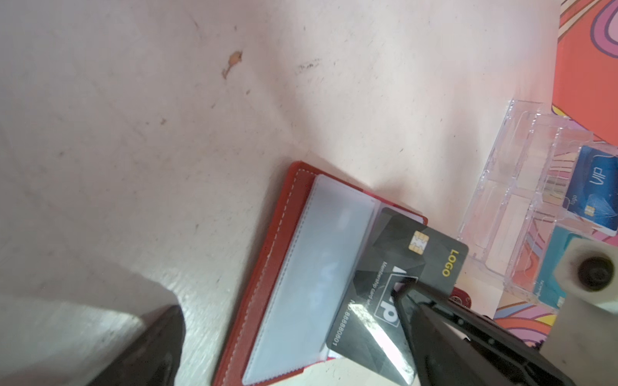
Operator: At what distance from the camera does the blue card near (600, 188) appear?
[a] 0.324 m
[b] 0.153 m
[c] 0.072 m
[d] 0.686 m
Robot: a
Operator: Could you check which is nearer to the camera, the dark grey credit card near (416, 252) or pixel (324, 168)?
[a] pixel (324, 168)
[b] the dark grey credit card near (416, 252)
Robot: a
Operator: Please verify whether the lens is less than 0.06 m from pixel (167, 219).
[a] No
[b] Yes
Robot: a
